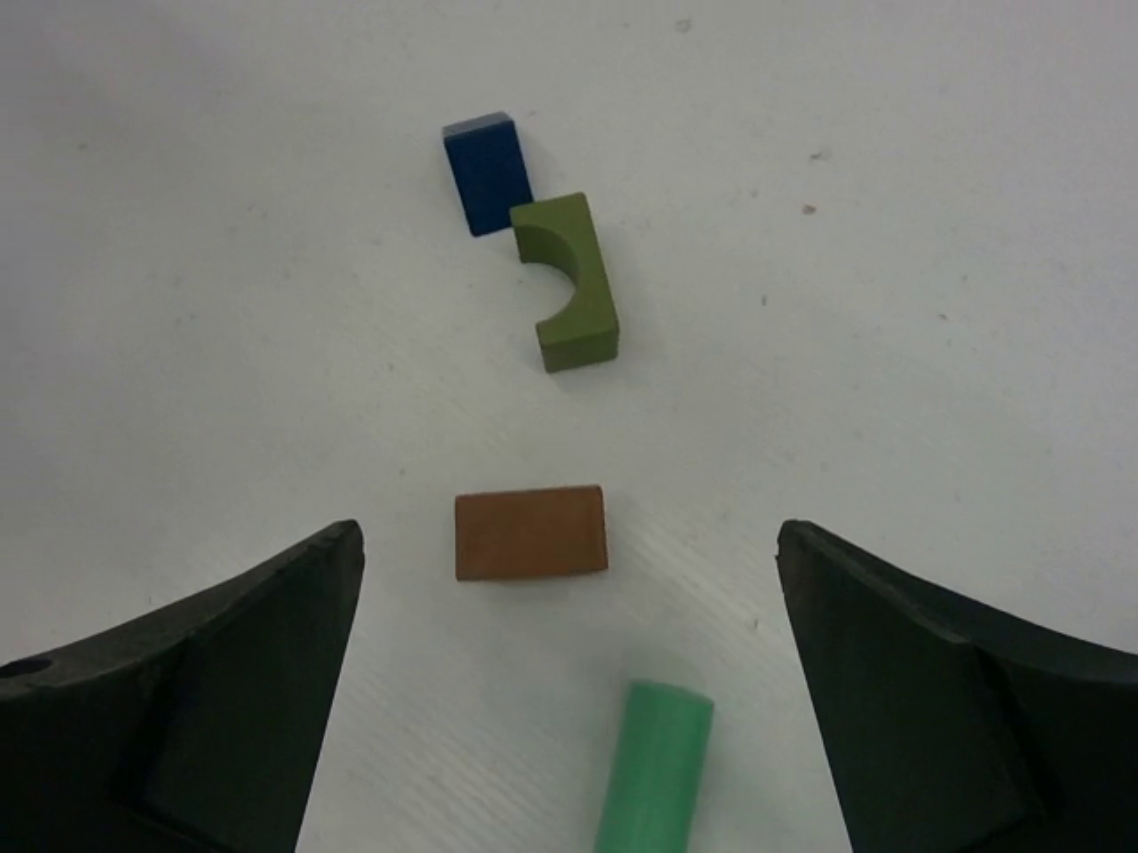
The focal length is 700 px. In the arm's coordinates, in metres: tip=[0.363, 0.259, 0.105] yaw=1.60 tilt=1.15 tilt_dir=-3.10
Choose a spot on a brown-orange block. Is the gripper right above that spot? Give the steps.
Brown-orange block: at (543, 532)
Where the gripper would land: (585, 562)
Error right in the picture ~ -0.015 m
Error up in the picture ~ 0.010 m
Picture right, in the arm's axes = (cos(yaw), sin(yaw)) = (cos(1.60), sin(1.60)) = (-0.029, 1.000)
Picture up, in the arm's axes = (-sin(yaw), cos(yaw)) = (-1.000, -0.029)
Move = error right * picture right + error up * picture up = -0.015 * (-0.029, 1.000) + 0.010 * (-1.000, -0.029) = (-0.010, -0.015) m
Target = tip + move = (0.363, 0.259) + (-0.010, -0.015) = (0.353, 0.244) m
Length of the move = sqrt((-0.010)**2 + (-0.015)**2) = 0.018 m
Lined up (within 0.02 m)? 0.018 < 0.02, so yes
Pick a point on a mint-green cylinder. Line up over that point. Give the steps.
Mint-green cylinder: at (665, 729)
Where the gripper would land: (585, 562)
Error right in the picture ~ 0.024 m
Error up in the picture ~ -0.052 m
Picture right, in the arm's axes = (cos(yaw), sin(yaw)) = (cos(1.60), sin(1.60)) = (-0.029, 1.000)
Picture up, in the arm's axes = (-sin(yaw), cos(yaw)) = (-1.000, -0.029)
Move = error right * picture right + error up * picture up = 0.024 * (-0.029, 1.000) + (-0.052) * (-1.000, -0.029) = (0.051, 0.026) m
Target = tip + move = (0.363, 0.259) + (0.051, 0.026) = (0.414, 0.285) m
Length of the move = sqrt(0.051**2 + 0.026**2) = 0.057 m
Lined up before the move (within 0.02 m)? 0.057 >= 0.02, so no
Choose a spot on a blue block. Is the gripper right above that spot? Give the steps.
Blue block: at (484, 151)
Where the gripper would land: (585, 562)
Error right in the picture ~ -0.041 m
Error up in the picture ~ 0.167 m
Picture right, in the arm's axes = (cos(yaw), sin(yaw)) = (cos(1.60), sin(1.60)) = (-0.029, 1.000)
Picture up, in the arm's axes = (-sin(yaw), cos(yaw)) = (-1.000, -0.029)
Move = error right * picture right + error up * picture up = -0.041 * (-0.029, 1.000) + 0.167 * (-1.000, -0.029) = (-0.166, -0.046) m
Target = tip + move = (0.363, 0.259) + (-0.166, -0.046) = (0.197, 0.213) m
Length of the move = sqrt((-0.166)**2 + (-0.046)**2) = 0.172 m
Lined up (within 0.02 m)? 0.172 >= 0.02, so no
